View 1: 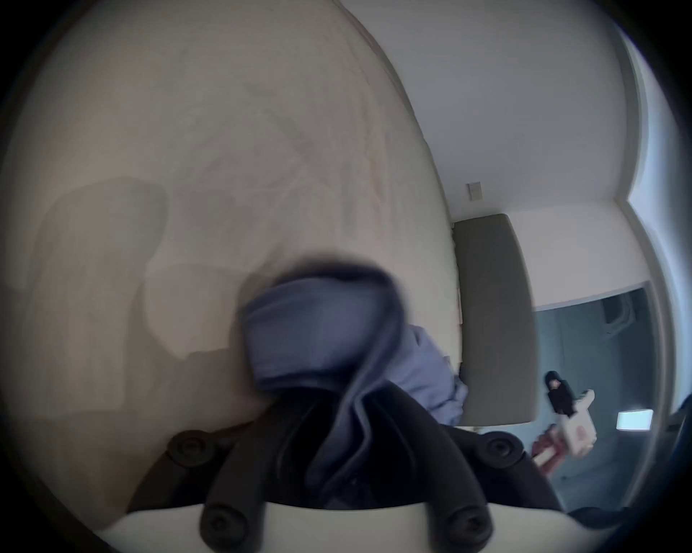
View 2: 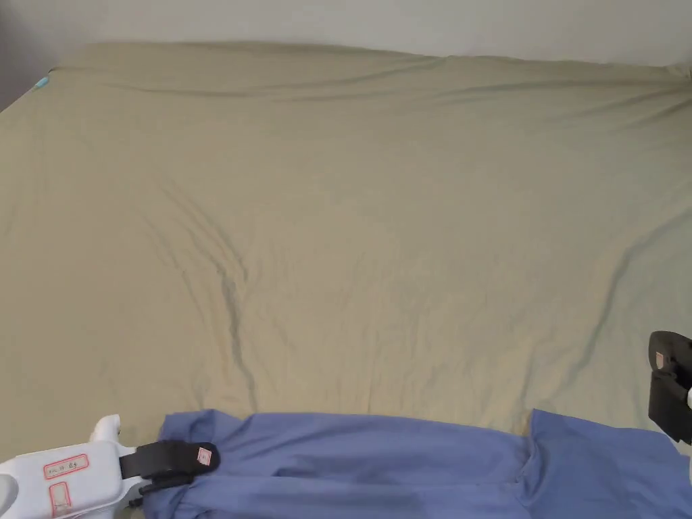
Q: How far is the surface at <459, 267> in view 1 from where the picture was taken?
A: 1320 mm
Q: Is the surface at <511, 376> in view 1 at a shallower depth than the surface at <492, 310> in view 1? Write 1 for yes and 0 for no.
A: 1
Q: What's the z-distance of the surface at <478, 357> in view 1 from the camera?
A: 963 mm
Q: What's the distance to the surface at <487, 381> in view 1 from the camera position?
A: 859 mm
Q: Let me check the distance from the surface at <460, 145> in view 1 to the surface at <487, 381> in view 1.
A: 1425 mm
